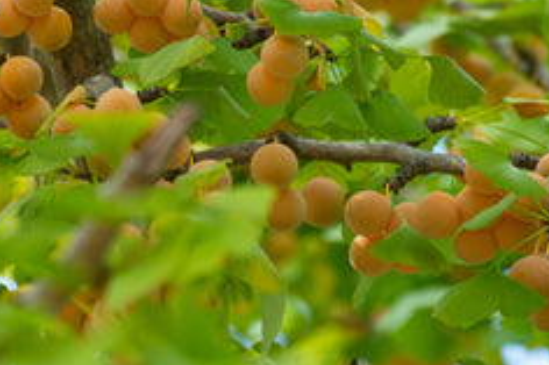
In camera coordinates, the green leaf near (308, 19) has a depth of 36.2 in.
